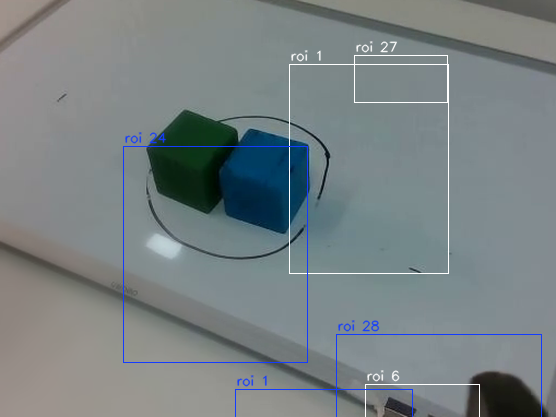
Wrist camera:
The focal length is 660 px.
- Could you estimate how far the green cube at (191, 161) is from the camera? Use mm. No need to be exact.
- From where the picture was taken, the green cube at (191, 161) is about 476 millimeters away.
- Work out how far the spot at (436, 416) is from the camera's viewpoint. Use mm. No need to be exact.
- From the viewpoint of this photo, the spot at (436, 416) is 390 millimeters away.
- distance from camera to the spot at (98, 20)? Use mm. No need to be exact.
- The photo places the spot at (98, 20) at a depth of 701 millimeters.
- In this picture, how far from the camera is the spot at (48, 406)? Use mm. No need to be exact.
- In camera coordinates, the spot at (48, 406) has a depth of 409 millimeters.
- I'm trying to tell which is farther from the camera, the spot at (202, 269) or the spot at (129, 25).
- Of the pair the spot at (202, 269) and the spot at (129, 25), the one farther out is the spot at (129, 25).
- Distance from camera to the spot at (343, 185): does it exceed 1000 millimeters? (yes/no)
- no
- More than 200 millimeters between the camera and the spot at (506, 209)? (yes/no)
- yes
